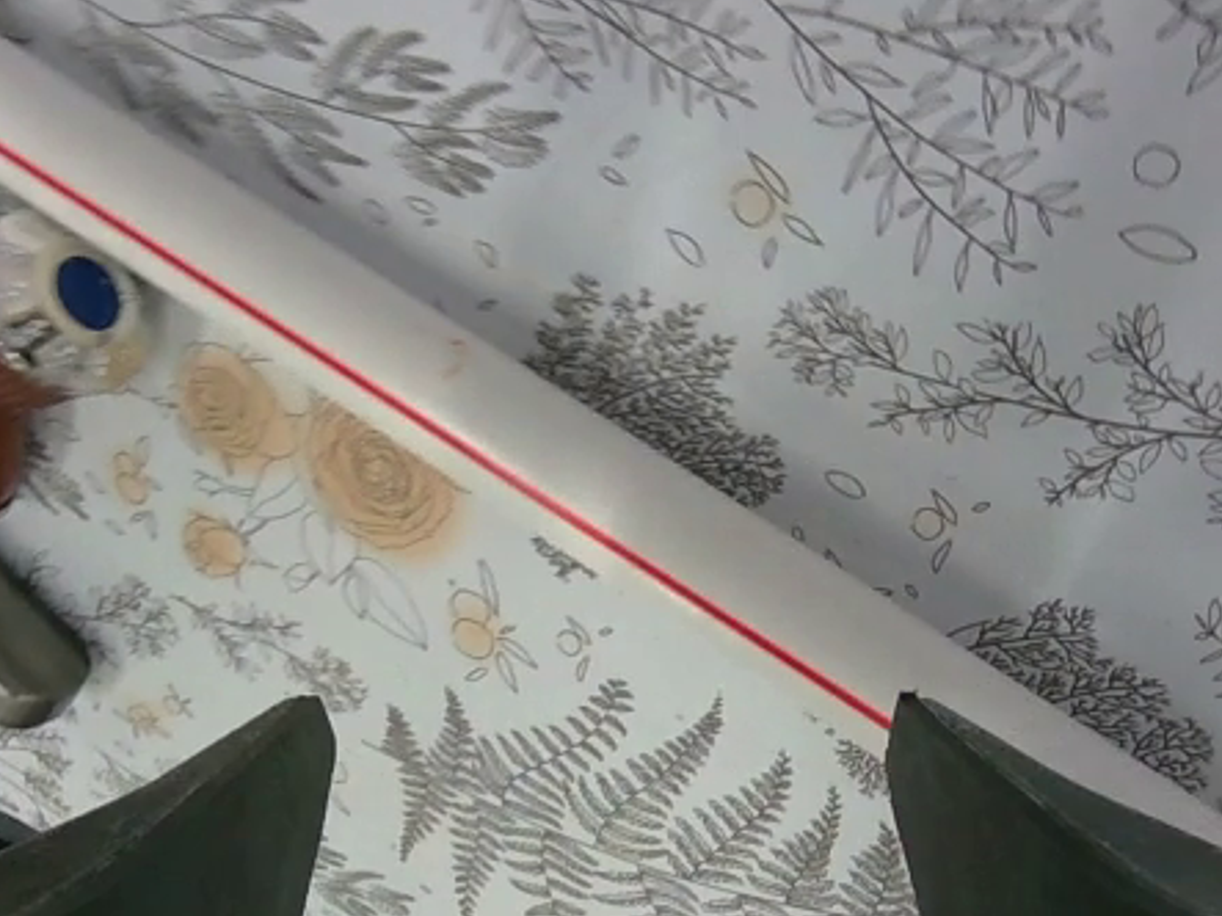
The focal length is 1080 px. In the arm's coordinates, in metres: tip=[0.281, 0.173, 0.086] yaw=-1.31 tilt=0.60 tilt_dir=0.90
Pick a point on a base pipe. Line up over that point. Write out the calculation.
Base pipe: at (572, 500)
Spot straight below the gripper: (712, 592)
Gap right in the picture ≈ -0.027 m
Gap up in the picture ≈ 0.014 m
Picture right, in the arm's axes = (cos(yaw), sin(yaw)) = (cos(-1.31), sin(-1.31)) = (0.258, -0.966)
Picture up, in the arm's axes = (-sin(yaw), cos(yaw)) = (0.966, 0.258)
Move = gap right × picture right + gap up × picture up = -0.027 × (0.258, -0.966) + 0.014 × (0.966, 0.258) = (0.007, 0.030) m
Target = tip + move = (0.281, 0.173) + (0.007, 0.030) = (0.288, 0.203) m
Length of the move = √(0.007² + 0.030²) = 0.031 m
Lined up already (within 0.02 m)? 0.031 ≥ 0.02, so no
